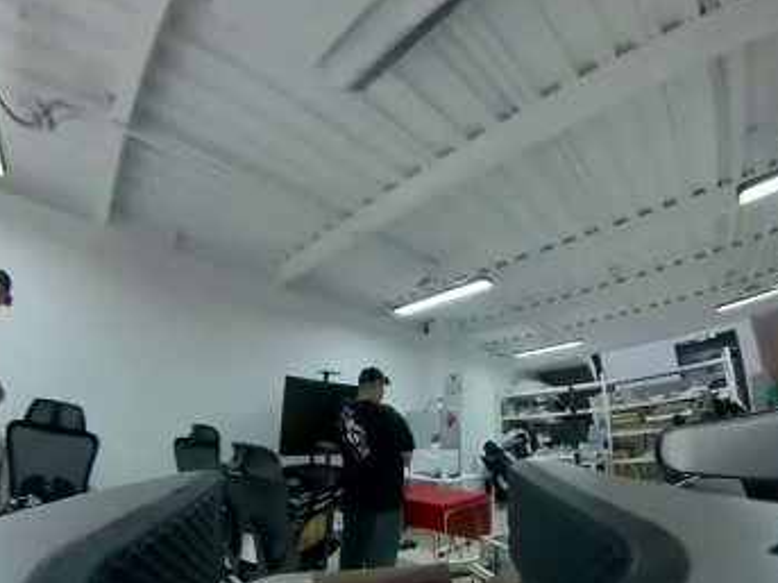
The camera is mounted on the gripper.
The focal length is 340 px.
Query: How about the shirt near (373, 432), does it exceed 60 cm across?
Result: No
